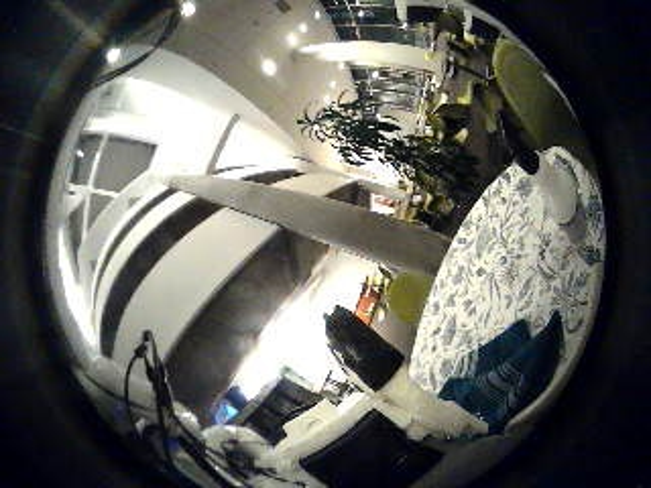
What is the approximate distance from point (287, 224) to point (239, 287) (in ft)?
3.434

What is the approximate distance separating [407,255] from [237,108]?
14.747ft

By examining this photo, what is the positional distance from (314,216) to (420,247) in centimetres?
130.3

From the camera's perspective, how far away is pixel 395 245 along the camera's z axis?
1626mm

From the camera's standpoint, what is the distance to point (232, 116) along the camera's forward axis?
285.4 centimetres

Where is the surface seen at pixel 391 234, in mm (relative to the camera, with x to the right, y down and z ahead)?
(768, -60, 1648)

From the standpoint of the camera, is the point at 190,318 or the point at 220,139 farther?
the point at 220,139

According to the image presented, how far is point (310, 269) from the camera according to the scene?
3369 millimetres

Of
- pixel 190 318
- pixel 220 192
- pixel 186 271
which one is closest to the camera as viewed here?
pixel 190 318

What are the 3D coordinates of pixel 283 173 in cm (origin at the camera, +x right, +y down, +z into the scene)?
(-134.3, -228.9, 500.9)

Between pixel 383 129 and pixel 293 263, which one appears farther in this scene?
pixel 293 263

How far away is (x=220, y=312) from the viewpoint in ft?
5.133

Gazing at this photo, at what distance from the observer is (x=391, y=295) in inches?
51.50

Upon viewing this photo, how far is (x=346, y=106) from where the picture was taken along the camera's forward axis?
1108 mm

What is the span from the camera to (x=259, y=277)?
2058 mm

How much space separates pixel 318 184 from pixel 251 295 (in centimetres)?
286.8

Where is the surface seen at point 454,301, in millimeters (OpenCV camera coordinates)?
(502, 235, 449)

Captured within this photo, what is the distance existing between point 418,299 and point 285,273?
2.071 meters

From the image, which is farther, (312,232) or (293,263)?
(293,263)

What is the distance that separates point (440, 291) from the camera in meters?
0.592

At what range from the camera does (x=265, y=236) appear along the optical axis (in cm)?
204.4

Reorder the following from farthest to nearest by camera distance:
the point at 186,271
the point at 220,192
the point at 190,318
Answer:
the point at 220,192 → the point at 186,271 → the point at 190,318

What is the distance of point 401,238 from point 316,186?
8.206 feet
